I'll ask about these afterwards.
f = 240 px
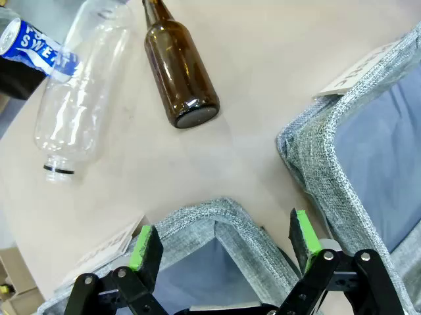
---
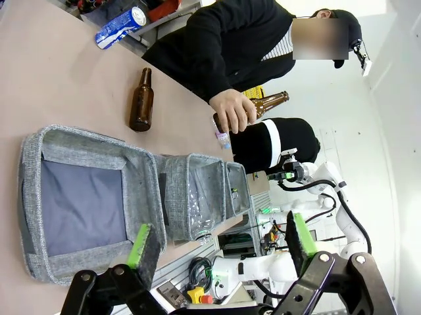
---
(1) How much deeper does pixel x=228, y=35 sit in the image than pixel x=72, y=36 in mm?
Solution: 376
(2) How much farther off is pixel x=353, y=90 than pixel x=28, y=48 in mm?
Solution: 2673
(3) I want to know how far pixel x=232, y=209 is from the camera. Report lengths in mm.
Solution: 884
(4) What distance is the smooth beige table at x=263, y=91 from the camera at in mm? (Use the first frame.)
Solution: 253
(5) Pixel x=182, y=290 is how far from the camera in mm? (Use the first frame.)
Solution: 241
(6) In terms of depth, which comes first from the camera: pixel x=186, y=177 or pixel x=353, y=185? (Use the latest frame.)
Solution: pixel x=186, y=177
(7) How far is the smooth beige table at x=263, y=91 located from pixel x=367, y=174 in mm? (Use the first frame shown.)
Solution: 147
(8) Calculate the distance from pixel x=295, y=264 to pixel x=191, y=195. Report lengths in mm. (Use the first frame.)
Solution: 136
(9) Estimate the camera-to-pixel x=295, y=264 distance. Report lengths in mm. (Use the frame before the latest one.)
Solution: 229
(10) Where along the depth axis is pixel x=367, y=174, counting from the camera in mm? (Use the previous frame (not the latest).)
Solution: 219
